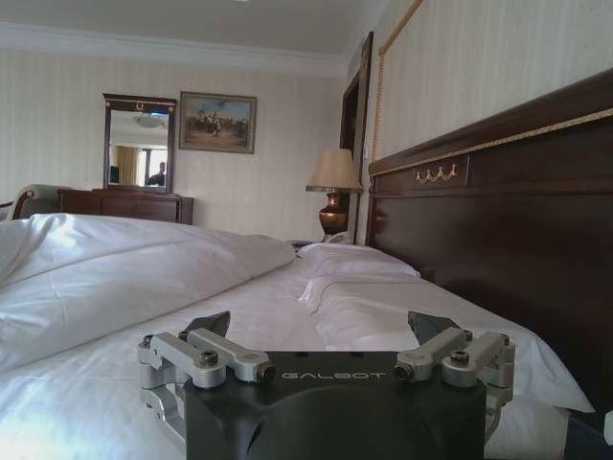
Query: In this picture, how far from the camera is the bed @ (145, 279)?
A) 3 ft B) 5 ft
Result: A
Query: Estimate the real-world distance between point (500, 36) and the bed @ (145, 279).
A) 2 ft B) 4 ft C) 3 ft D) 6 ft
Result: B
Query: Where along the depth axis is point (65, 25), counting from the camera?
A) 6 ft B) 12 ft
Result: B
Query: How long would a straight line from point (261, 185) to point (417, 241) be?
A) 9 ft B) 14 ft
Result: A
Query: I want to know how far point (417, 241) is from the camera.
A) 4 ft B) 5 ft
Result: B
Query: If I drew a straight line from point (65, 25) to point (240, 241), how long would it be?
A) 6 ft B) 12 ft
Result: B
